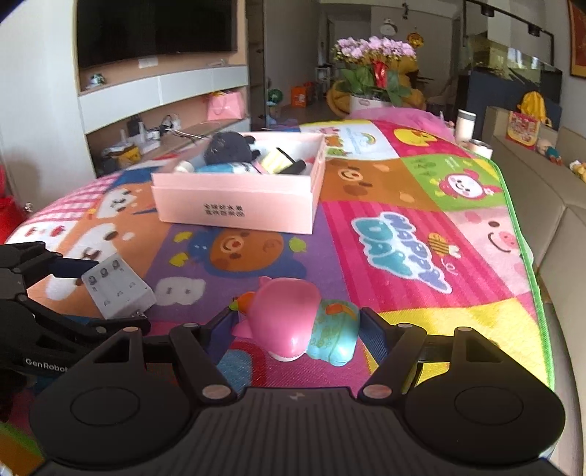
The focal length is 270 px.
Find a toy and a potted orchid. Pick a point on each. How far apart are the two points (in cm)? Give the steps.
Toy: pixel (288, 318), depth ≈ 11.4 cm
Potted orchid: pixel (371, 75), depth ≈ 108.4 cm
Difference in the image plane ≈ 92.2 cm
Depth difference = 108.4 - 11.4 = 97.0 cm
Straight-line distance = √(difference in the image plane² + depth difference²) = √(92.2² + 97.0²) = 133.8 cm
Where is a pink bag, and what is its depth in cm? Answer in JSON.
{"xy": [224, 104], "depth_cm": 206.3}
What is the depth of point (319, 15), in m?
4.093
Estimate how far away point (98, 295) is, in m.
0.184
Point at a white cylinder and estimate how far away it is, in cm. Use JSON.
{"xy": [467, 119], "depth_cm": 72.2}
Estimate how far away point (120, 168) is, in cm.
124.0
